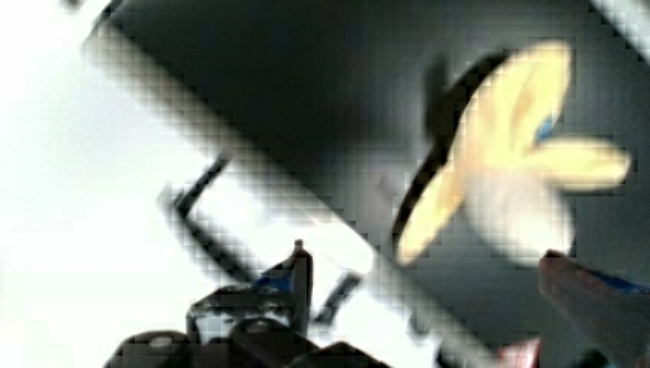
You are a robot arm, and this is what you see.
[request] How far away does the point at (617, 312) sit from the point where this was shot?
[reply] ~12.6 centimetres.
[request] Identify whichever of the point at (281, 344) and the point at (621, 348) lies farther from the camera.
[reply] The point at (621, 348).
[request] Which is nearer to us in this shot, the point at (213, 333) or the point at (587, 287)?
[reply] The point at (213, 333).
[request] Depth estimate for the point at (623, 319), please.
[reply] ~12.3 centimetres.
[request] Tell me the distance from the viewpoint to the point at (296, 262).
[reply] ~14.4 centimetres.
